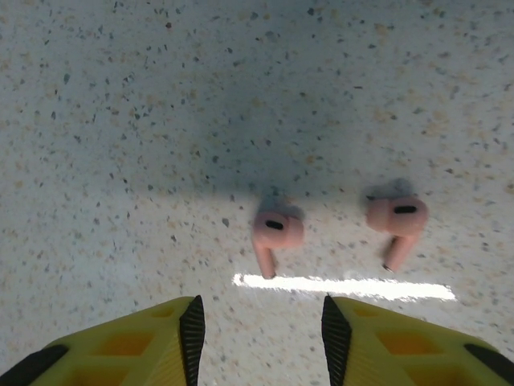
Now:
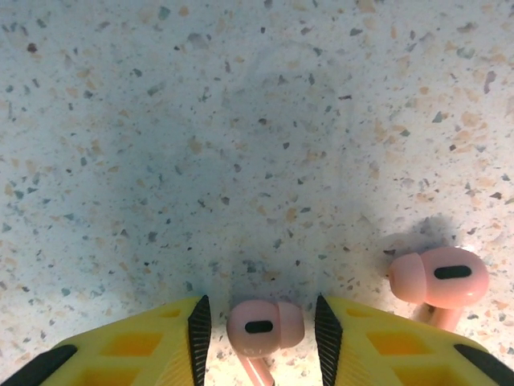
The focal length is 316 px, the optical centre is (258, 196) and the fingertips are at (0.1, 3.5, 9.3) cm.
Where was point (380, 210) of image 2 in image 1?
[368, 167]
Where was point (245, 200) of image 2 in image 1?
[281, 144]
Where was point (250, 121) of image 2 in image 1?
[294, 93]
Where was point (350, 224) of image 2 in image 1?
[347, 173]
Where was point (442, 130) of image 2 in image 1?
[419, 120]
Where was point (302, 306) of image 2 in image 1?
[305, 225]
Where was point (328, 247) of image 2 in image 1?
[329, 186]
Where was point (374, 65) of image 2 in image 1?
[380, 69]
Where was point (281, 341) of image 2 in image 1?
[286, 240]
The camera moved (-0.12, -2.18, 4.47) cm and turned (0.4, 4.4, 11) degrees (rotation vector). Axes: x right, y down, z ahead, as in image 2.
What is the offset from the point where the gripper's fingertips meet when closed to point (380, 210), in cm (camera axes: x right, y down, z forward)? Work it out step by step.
Same point in image 1: (368, 167)
Lens distortion: small
With the camera's turn undone = (368, 167) rotated by (-0.4, -4.4, -11) degrees = (334, 152)
Parallax in y = 152 − 210 = -58 px
Pixels from centre = 152 − 196 = -44 px
Depth = (focal length × move down − pixels from centre × move ahead) / parallax = (316 × (-2.18) − (-44) × 4.47) / (-58) = (-688.88 − (-196.68)) / (-58) = -492.2 / (-58) = 8.5 cm
Right of the camera = (x − centre x) × depth / focal length = (380 − 258) × 8.5 / 316 = 3.3 cm
Down from the camera = (y − centre y) × depth / focal length = (210 − 196) × 8.5 / 316 = 0.4 cm
Offset = (right, down, depth) − fingertips = (3.3, 0.4, 8.5) − (0.1, 3.5, 9.3) = (3.2, -3.1, -0.8) cm
Between the fingers? no
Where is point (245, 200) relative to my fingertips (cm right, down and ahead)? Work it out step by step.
Same point in image 1: (281, 144)
Lens distortion: small
With the camera's turn undone = (281, 144) rotated by (-0.4, -4.4, -11) degrees = (247, 145)
Parallax in y = 145 − 200 = -55 px
Pixels from centre = 145 − 196 = -51 px
Depth = (focal length × move down − pixels from centre × move ahead) / parallax = (316 × (-2.18) − (-51) × 4.47) / (-55) = (-688.88 − (-227.97)) / (-55) = -460.91 / (-55) = 8.4 cm
Right of the camera = (x − centre x) × depth / focal length = (245 − 258) × 8.4 / 316 = -0.3 cm
Down from the camera = (y − centre y) × depth / focal length = (200 − 196) × 8.4 / 316 = 0.1 cm
Offset = (right, down, depth) − fingertips = (-0.3, 0.1, 8.4) − (0.1, 3.5, 9.3) = (-0.4, -3.4, -0.9) cm
Between the fingers? no
